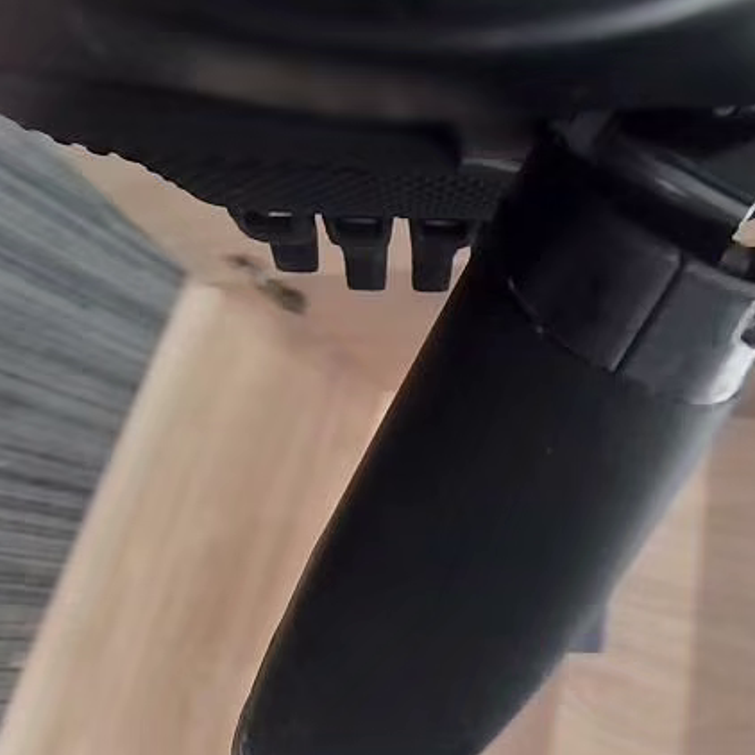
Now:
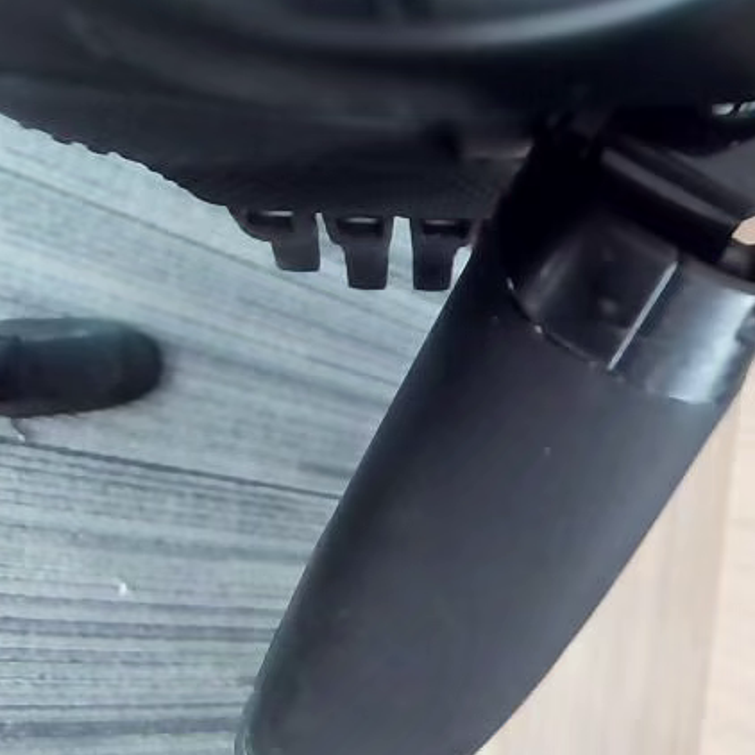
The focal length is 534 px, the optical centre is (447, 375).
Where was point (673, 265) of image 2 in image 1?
on the gripper
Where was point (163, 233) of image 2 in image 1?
out of view
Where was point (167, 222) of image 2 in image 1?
out of view
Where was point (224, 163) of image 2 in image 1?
on the gripper
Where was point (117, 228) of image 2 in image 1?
out of view
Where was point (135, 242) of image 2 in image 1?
out of view
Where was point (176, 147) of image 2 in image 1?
on the gripper
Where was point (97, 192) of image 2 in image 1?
out of view
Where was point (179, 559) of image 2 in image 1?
out of view
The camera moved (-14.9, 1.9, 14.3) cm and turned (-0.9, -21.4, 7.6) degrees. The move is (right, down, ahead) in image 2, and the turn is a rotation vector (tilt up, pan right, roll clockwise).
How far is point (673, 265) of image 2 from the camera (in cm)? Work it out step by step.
In image 1: it moves with the camera, so can't triangulate
Depth by eye ≈ 4.4 cm
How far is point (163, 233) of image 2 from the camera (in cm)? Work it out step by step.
In image 1: out of view, so can't triangulate
Depth by eye ≈ 45.5 cm
